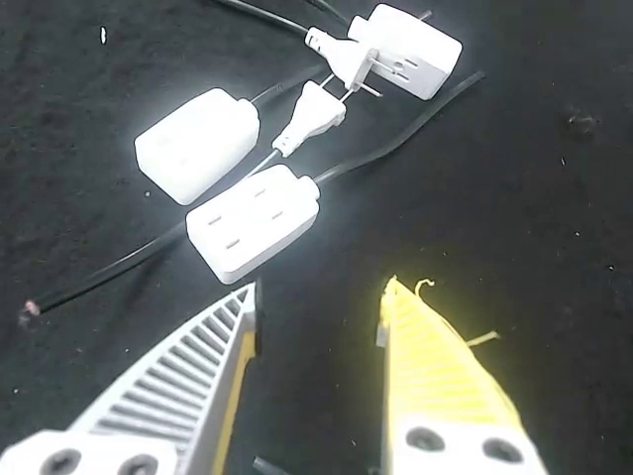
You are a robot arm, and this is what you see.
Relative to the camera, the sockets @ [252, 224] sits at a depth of 176 millimetres.
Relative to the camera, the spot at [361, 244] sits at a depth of 203 millimetres.
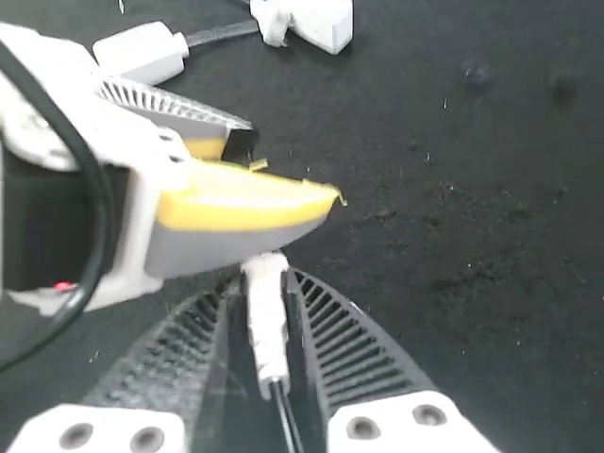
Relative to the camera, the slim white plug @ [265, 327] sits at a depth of 114 millimetres.
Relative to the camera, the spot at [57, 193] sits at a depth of 87 millimetres.
